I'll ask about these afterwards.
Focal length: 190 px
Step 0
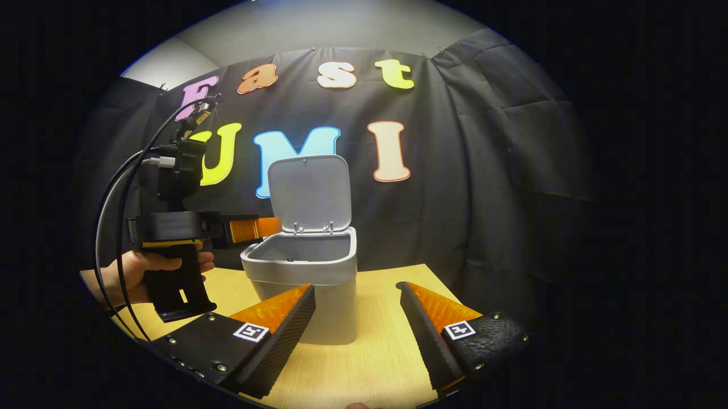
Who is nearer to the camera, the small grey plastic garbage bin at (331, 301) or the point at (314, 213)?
the small grey plastic garbage bin at (331, 301)

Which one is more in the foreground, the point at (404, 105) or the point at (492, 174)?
the point at (492, 174)

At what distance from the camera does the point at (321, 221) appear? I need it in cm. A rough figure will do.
45 cm

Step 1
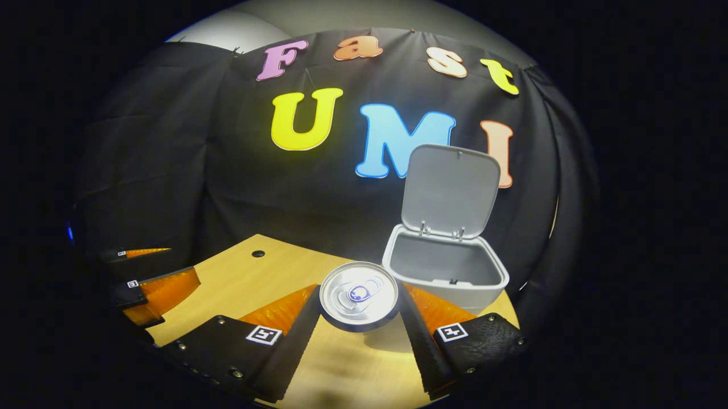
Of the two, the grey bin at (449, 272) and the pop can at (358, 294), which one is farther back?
the grey bin

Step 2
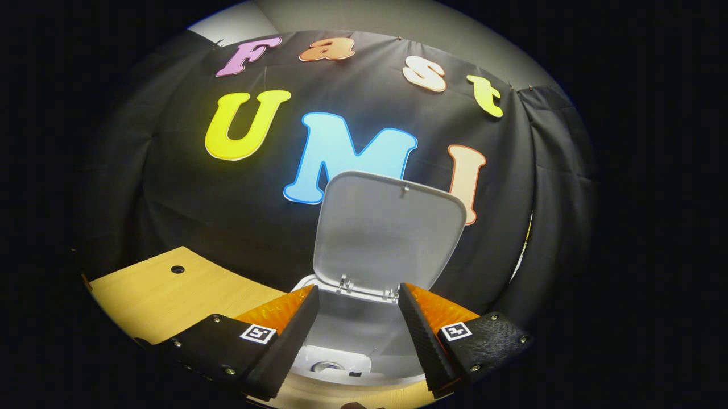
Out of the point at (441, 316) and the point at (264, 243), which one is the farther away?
the point at (264, 243)

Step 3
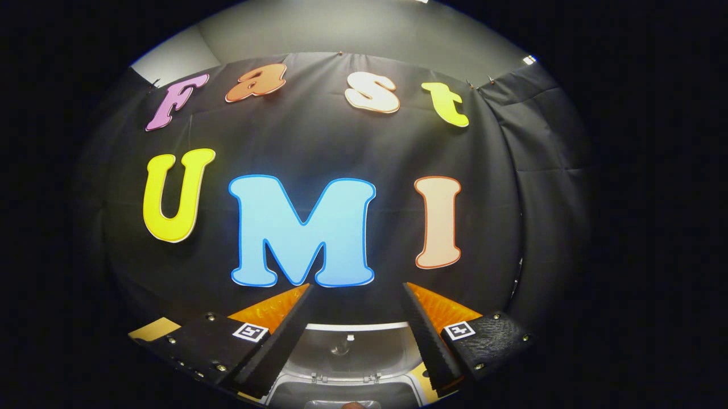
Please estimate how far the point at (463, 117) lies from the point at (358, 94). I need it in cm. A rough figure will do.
42 cm

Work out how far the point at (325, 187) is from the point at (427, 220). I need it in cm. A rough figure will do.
29 cm

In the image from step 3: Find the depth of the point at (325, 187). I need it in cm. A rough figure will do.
42 cm

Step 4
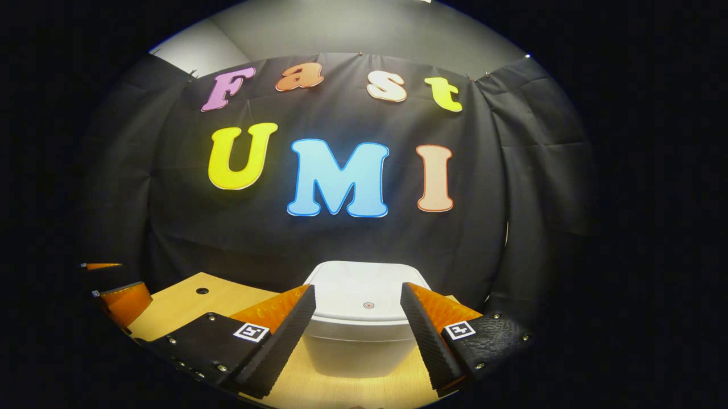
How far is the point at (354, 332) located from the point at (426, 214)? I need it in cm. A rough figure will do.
57 cm

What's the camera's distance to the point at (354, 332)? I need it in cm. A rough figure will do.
17 cm

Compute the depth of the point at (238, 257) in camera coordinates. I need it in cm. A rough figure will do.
55 cm

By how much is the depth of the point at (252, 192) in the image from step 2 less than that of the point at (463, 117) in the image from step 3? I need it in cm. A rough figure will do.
8 cm

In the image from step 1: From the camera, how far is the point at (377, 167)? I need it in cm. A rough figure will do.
60 cm

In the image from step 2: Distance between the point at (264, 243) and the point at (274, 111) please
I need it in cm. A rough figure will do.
46 cm

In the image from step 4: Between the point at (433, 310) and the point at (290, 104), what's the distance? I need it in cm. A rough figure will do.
79 cm

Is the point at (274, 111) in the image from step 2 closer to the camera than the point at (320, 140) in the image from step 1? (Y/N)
Y

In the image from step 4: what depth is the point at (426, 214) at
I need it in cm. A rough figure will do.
66 cm

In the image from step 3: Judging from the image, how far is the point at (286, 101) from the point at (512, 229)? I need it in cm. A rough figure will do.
89 cm

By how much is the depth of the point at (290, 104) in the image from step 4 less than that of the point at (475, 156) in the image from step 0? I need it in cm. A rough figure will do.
10 cm

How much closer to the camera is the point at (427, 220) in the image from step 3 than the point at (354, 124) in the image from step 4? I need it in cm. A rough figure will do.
16 cm

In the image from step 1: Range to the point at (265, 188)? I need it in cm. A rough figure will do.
67 cm

